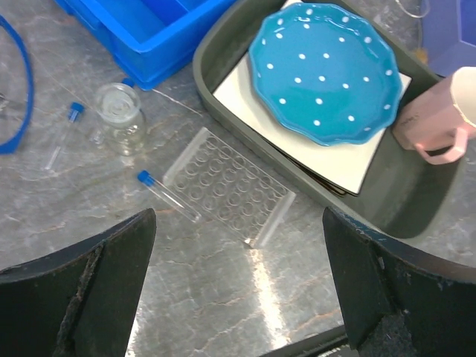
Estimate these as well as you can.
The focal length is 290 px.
Q1. Going to the pink mug and then back again, does the gripper move leftward first, in the camera's view? Format: JSON
A1. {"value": "no"}

Q2. In the image, which direction should the pink mug be nudged to increase its distance from the bottle @ (123, 126), left or right? Format: JSON
A2. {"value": "right"}

Q3. Rotating the image by a full turn, which half holds the bottle @ (123, 126), right or left? Format: JSON
A3. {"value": "left"}

